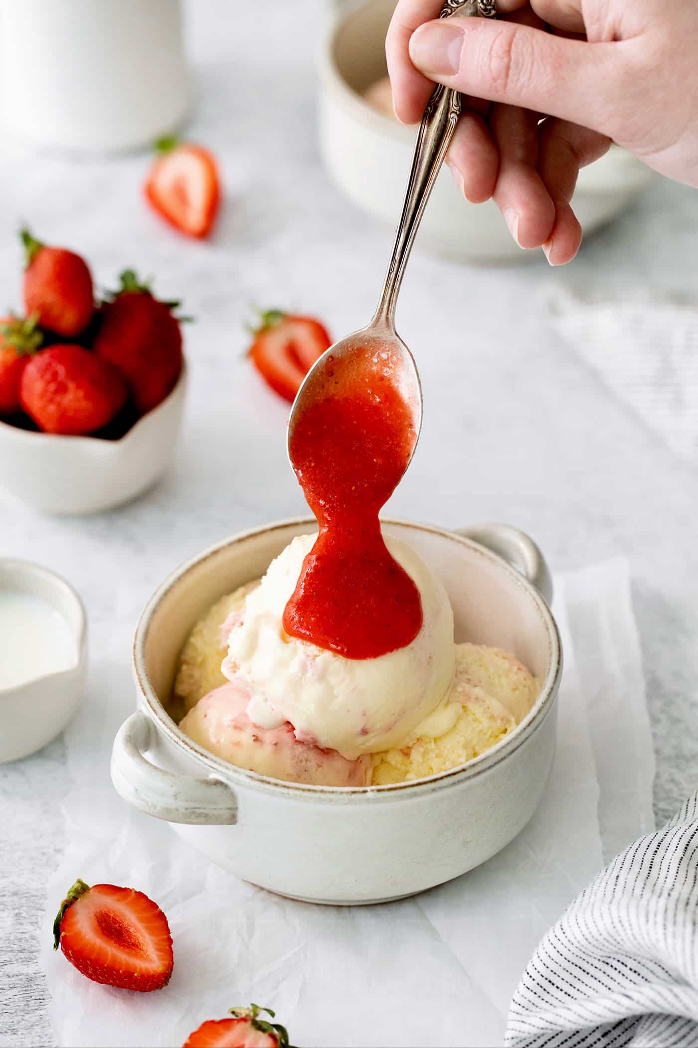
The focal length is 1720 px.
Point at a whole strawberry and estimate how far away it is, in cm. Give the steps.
Location: (140, 340)
Edge pixels: (122, 273), (157, 403)
Size in pixels = sqrt((157 - 122)^2 + (403 - 273)^2) = 135 px
True size ≈ 5.1 cm
Distance from the camera = focal length * true size / size in pixels = 1720 * 5.1 / 135 = 65.0 cm
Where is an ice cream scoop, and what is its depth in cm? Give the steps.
Location: (339, 679)
Edge pixels: (230, 646), (449, 688)
Size in pixels = sqrt((449 - 230)^2 + (688 - 646)^2) = 223 px
True size ≈ 6.7 cm
Distance from the camera = focal length * true size / size in pixels = 1720 * 6.7 / 223 = 51.7 cm
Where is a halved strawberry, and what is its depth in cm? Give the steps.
Location: (115, 937)
Edge pixels: (62, 903), (171, 973)
Size in pixels = sqrt((171 - 62)^2 + (973 - 903)^2) = 130 px
True size ≈ 3.7 cm
Distance from the camera = focal length * true size / size in pixels = 1720 * 3.7 / 130 = 49.0 cm
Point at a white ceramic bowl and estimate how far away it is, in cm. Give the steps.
Location: (337, 815)
Edge pixels: (124, 796), (558, 683)
Size in pixels = sqrt((558 - 124)^2 + (796 - 683)^2) = 448 px
True size ≈ 12.9 cm
Distance from the camera = focal length * true size / size in pixels = 1720 * 12.9 / 448 = 49.5 cm
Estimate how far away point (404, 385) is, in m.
0.54
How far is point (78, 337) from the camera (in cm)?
64.7
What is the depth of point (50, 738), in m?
0.57
